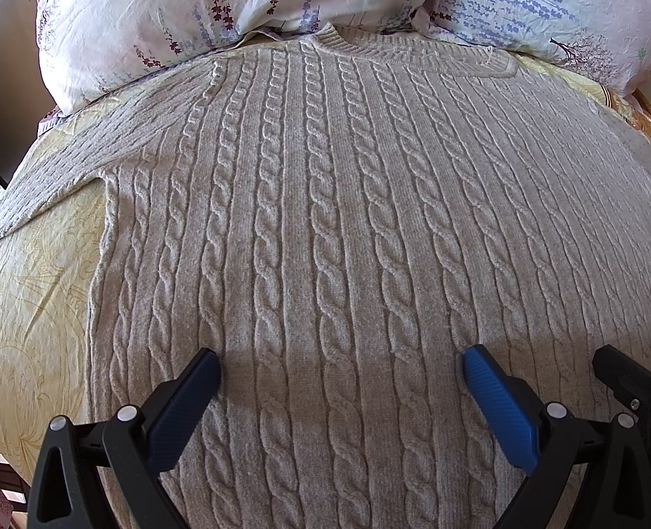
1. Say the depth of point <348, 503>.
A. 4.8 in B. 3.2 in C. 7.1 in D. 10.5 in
B. 3.2 in
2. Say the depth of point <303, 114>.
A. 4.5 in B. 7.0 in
B. 7.0 in
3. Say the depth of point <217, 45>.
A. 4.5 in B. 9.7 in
B. 9.7 in
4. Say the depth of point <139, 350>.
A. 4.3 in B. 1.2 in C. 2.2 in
A. 4.3 in
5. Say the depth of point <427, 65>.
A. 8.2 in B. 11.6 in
A. 8.2 in
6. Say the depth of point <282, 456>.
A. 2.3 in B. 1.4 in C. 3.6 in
C. 3.6 in
